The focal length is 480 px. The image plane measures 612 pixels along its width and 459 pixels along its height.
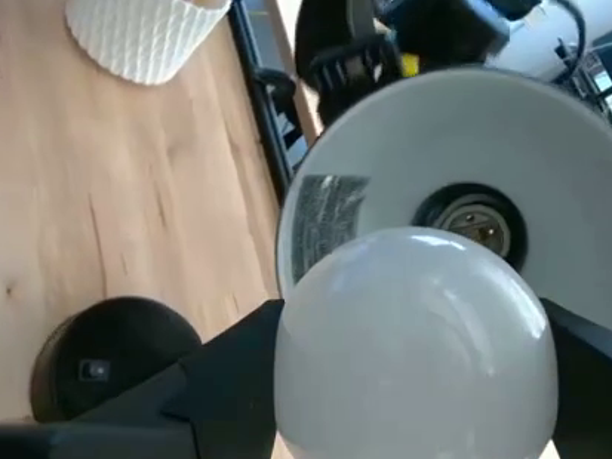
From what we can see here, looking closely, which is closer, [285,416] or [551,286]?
[285,416]

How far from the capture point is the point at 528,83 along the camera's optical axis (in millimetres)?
159

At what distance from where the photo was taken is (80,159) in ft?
1.50

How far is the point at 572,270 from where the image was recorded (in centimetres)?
17.1

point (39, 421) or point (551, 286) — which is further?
point (39, 421)

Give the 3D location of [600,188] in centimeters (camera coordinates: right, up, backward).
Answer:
(10.5, 1.5, -15.9)

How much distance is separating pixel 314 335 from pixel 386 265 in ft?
0.06

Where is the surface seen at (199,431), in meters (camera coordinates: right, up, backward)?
(-0.013, -0.026, -0.062)

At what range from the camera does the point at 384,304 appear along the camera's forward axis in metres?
0.08

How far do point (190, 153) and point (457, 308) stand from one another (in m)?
0.51

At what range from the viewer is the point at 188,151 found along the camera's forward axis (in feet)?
1.81

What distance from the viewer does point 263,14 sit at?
30.75 inches

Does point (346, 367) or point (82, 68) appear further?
point (82, 68)

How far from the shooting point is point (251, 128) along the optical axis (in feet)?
2.12

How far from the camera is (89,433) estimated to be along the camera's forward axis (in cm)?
4.3

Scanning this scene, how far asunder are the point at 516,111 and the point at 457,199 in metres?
0.04

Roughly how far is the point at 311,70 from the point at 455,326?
0.26 m
